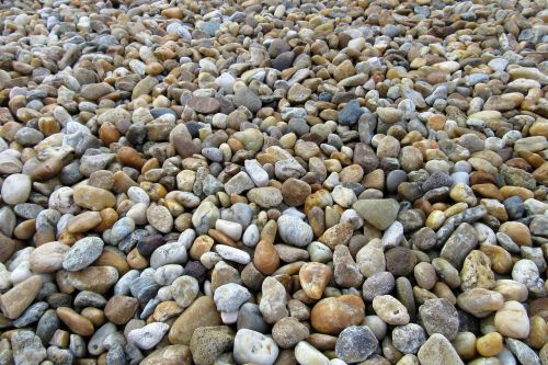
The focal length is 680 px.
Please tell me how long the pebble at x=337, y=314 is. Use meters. Around 0.043 metres.
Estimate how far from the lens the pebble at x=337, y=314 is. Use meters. Around 0.526 metres.
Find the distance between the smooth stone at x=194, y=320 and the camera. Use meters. Around 0.535 metres.
